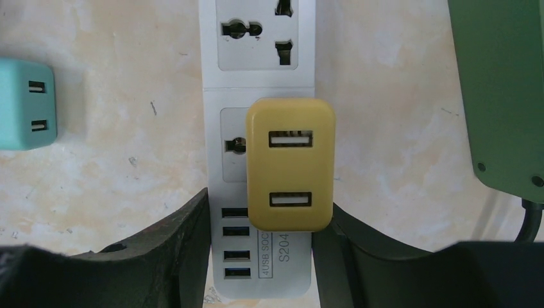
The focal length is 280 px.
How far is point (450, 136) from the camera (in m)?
0.167
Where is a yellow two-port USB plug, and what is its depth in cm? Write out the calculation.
Location: (290, 164)
Opposite edges: (290, 98), (290, 231)
Size in the image = 231 - 98 = 133 px
Actual size: about 4.3 cm
Depth = focal length * actual size / size in the image = 280 * 4.3 / 133 = 9.1 cm
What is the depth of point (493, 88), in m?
0.142
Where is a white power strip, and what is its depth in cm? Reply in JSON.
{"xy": [257, 65], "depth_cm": 11.8}
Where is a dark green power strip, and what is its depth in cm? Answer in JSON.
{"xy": [500, 83], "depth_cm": 13.7}
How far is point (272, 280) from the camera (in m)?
0.137
